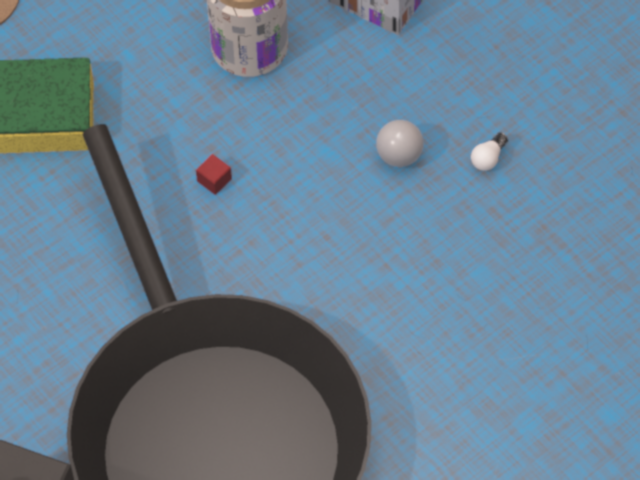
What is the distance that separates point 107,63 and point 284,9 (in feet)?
0.566

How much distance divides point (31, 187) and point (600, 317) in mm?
493

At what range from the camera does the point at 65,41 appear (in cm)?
225.6

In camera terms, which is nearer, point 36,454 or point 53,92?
point 36,454

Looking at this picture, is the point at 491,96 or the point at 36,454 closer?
the point at 36,454

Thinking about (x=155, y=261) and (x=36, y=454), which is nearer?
(x=36, y=454)

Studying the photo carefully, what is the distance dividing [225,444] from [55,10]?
0.453m

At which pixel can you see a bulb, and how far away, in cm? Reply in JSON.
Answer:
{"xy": [488, 152], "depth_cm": 216.8}

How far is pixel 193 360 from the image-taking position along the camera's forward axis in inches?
82.51

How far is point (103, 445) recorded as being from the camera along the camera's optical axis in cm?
205.6

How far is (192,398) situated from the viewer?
207.9cm

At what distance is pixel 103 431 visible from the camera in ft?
6.758

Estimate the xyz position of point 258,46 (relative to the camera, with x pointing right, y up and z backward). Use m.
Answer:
(-0.052, 0.165, -2.190)

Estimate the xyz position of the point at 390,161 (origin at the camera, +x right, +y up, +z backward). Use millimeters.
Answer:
(59, 66, -2168)

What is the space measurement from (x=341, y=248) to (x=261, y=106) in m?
0.157

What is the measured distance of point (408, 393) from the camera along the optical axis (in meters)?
2.083

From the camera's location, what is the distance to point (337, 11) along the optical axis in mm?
2268

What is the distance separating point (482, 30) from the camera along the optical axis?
7.401 feet
